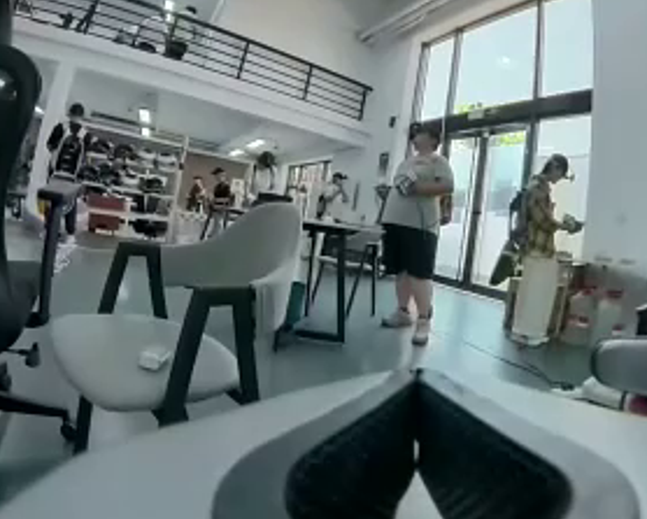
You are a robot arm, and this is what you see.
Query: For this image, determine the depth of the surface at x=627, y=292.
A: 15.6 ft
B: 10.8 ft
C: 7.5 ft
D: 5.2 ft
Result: C
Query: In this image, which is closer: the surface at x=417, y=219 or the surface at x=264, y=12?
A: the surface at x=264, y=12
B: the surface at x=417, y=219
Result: B
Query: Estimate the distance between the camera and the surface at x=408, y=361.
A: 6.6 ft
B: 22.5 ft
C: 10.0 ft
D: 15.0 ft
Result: A
